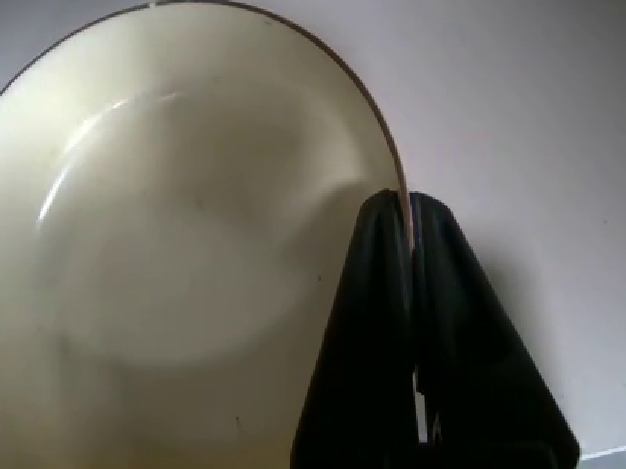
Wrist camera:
Q1. If I drew a straight line from the spot at pixel x=313, y=199 to the spot at pixel x=543, y=339, how long would it be?
A) 2 inches
B) 3 inches
C) 5 inches
A1. B)

Q2. Say which is more distant from the camera: the spot at pixel x=599, y=398 or the spot at pixel x=260, y=88.
A) the spot at pixel x=260, y=88
B) the spot at pixel x=599, y=398
A2. A)

Q3. Please give distance of the spot at pixel x=599, y=398 from the spot at pixel x=60, y=272.
A) 4 inches
B) 7 inches
A3. B)

